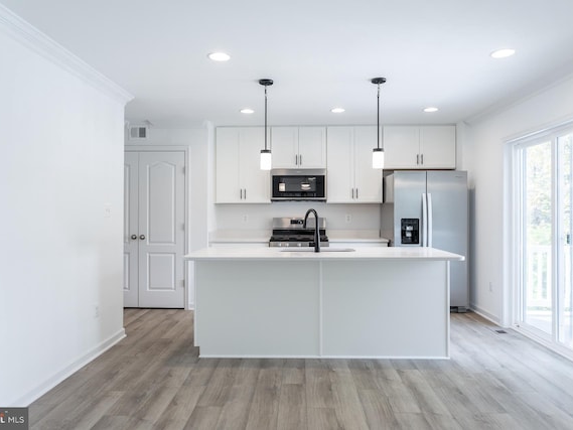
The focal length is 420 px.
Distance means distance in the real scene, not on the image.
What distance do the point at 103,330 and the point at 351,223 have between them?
11.3ft

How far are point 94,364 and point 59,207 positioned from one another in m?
1.28

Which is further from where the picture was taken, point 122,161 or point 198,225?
point 198,225

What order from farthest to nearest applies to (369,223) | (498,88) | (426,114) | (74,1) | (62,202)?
(369,223)
(426,114)
(498,88)
(62,202)
(74,1)

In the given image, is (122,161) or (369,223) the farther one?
(369,223)

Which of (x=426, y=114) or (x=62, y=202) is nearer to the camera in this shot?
(x=62, y=202)

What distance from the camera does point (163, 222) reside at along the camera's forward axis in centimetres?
526

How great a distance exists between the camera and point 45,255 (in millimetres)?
2809

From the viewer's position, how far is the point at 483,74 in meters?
3.45

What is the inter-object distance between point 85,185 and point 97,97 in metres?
0.80

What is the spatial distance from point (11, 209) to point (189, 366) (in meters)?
1.69

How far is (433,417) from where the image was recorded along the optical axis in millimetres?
2439

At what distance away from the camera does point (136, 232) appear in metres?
5.26

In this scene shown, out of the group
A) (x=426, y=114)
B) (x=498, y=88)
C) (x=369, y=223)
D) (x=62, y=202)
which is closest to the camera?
(x=62, y=202)

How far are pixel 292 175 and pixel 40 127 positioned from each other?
10.4 feet

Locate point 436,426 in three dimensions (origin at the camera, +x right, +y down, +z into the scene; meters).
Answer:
(0.83, 1.17, 2.33)

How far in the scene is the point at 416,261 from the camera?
341 centimetres

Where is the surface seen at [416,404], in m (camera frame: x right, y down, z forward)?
(0.80, 1.17, 2.61)

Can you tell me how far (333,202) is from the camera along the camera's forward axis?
18.3ft

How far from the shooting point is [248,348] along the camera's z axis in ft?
11.3

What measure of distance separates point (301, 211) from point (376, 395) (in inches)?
131

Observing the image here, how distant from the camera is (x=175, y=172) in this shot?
5255mm

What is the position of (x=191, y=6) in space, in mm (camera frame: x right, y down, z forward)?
(-524, -1154, 2319)
